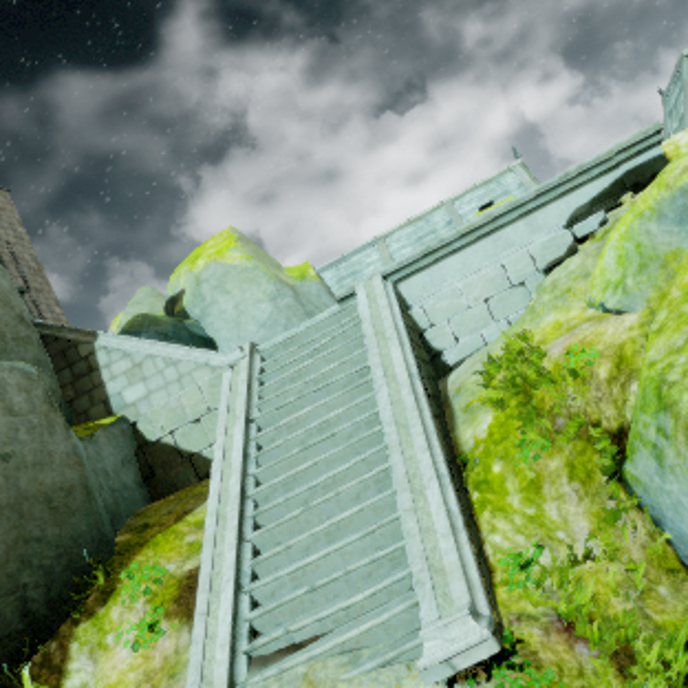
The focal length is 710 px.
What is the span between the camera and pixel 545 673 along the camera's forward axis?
5.58 meters

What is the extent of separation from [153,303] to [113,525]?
3432 centimetres

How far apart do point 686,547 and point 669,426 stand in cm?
117

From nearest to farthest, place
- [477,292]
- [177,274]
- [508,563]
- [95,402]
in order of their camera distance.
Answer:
[508,563] < [477,292] < [95,402] < [177,274]

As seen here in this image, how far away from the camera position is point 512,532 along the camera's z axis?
24.0 ft

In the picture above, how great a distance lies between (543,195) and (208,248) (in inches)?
571

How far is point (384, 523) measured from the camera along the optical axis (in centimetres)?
769

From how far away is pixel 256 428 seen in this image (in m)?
10.7

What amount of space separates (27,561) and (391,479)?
164 inches

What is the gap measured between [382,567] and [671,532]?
9.76ft

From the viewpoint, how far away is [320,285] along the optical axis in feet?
69.7

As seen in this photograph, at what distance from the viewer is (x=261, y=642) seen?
7.33m

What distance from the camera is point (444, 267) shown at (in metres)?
12.1

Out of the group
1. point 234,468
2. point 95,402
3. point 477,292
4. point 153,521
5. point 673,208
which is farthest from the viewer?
point 95,402

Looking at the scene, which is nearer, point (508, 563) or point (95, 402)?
point (508, 563)

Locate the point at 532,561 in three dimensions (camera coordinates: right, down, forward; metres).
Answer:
(1.91, 2.18, 6.77)

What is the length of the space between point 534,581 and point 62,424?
6.34m

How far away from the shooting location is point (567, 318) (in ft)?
31.2

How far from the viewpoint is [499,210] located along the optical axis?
11733mm

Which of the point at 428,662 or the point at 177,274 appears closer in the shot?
the point at 428,662

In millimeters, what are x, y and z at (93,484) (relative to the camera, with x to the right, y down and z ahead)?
(-3196, 1876, 9941)

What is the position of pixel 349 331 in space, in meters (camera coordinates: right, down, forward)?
(0.17, -0.18, 11.53)
